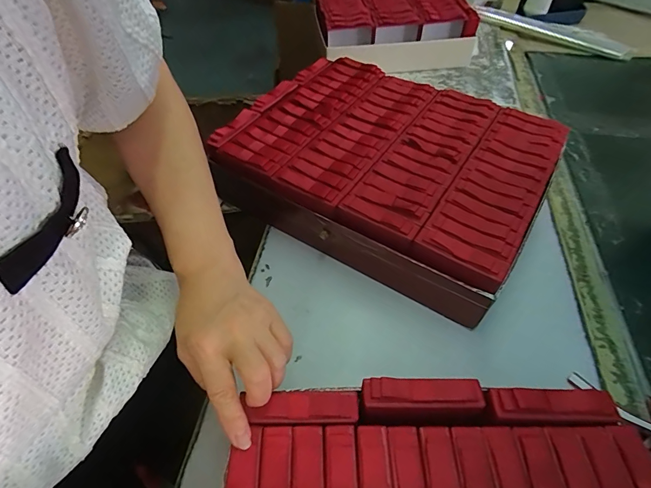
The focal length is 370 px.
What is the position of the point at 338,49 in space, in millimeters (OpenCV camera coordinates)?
(26, -387, 729)

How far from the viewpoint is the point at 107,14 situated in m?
0.19

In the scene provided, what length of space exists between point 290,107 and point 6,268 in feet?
1.41

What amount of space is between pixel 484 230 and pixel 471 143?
150 mm

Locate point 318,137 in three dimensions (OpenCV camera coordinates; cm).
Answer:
(-0.9, -13.8, 47.5)

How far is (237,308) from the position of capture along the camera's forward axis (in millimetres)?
276

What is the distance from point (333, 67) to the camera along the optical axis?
1.939 feet

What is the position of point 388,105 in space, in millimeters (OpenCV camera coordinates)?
(90, -198, 524)

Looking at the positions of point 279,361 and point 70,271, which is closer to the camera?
point 70,271

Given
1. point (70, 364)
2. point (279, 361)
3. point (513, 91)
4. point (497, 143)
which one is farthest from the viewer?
point (513, 91)

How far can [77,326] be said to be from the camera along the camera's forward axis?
7.94 inches

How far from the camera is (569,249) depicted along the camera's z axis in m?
0.47

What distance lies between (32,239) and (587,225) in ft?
1.96

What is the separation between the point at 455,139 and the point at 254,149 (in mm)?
258

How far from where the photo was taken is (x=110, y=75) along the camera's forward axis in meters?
0.22

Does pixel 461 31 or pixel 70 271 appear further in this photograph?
pixel 461 31

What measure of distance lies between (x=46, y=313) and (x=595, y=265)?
0.55m

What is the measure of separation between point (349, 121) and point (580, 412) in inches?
15.91

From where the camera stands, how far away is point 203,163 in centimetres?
32.3

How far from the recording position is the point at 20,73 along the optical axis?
17.2 centimetres

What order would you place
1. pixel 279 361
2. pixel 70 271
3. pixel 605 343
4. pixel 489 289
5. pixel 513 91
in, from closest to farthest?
pixel 70 271, pixel 279 361, pixel 489 289, pixel 605 343, pixel 513 91

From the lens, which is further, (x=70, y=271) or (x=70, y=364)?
(x=70, y=364)

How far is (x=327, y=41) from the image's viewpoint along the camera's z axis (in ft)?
2.40
